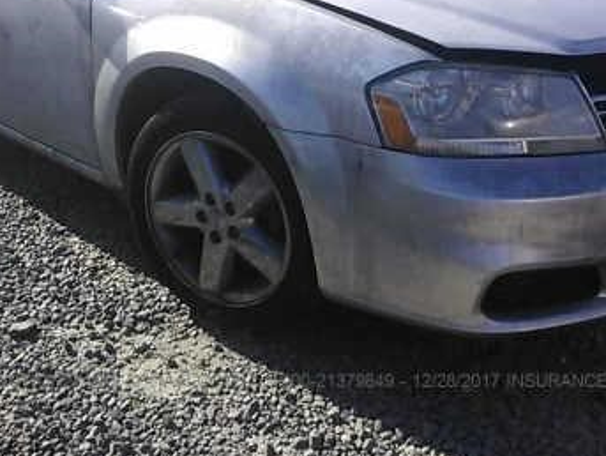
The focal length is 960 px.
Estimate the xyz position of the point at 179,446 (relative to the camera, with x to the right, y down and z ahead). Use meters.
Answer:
(-0.32, 0.56, 2.50)

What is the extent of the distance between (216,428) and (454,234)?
0.83 meters

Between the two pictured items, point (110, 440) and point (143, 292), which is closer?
point (110, 440)

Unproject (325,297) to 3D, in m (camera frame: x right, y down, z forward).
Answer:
(0.06, 0.19, 2.64)

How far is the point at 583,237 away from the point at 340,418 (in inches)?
31.5

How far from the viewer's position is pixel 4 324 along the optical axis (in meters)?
3.02

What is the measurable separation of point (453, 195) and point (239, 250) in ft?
2.51

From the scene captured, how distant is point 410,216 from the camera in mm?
2336

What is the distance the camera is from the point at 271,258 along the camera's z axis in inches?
107

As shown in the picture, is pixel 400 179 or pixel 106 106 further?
pixel 106 106

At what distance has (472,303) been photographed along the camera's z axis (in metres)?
2.38

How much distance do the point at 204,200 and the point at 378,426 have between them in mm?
825

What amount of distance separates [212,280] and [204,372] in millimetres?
279

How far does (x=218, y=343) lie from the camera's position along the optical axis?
2933 millimetres

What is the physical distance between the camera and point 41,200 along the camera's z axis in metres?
3.88

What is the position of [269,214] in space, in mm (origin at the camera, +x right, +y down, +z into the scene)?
(-96, -38, 2716)

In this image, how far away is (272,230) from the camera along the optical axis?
2730 millimetres

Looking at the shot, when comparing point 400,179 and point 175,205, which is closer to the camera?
point 400,179

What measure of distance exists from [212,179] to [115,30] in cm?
60

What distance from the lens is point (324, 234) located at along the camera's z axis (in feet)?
8.21

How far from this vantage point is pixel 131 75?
2.90 m
